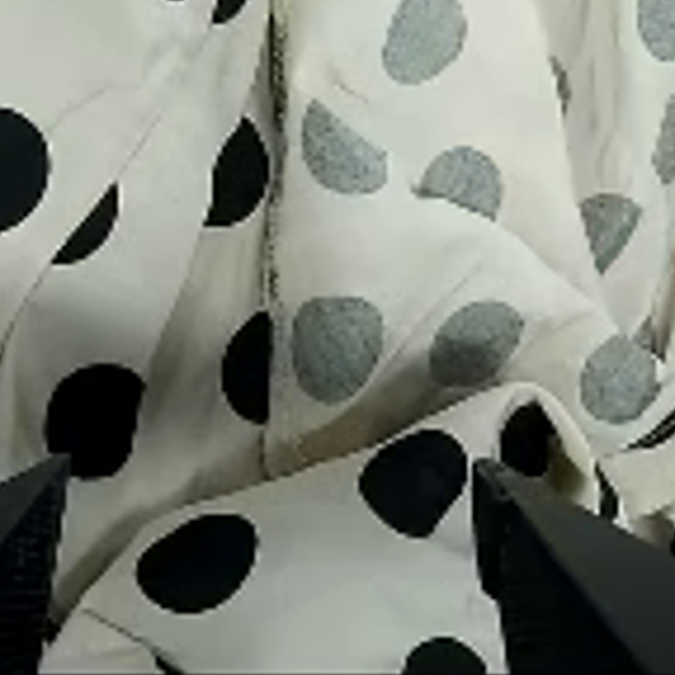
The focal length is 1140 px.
how far is the spot at (630, 195) from the spot at (210, 238) in real life Answer: 5.7 inches
From where this photo was taken, how far away is the spot at (82, 615)? Answer: 10.3 inches
Find the depth of the spot at (158, 30). Answer: 10.3 inches
